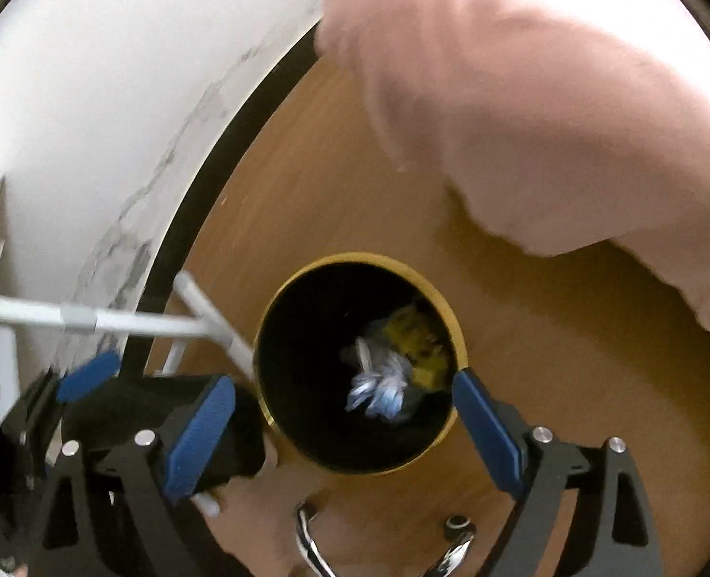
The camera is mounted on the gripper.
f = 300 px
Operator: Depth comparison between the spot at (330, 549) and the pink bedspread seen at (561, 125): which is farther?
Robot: spot at (330, 549)
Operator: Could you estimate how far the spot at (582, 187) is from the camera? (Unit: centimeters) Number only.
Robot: 14.3
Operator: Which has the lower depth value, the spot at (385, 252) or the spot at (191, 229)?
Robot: spot at (385, 252)
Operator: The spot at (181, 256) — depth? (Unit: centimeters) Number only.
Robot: 84.6
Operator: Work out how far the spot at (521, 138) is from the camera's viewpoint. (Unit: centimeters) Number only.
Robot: 14.7
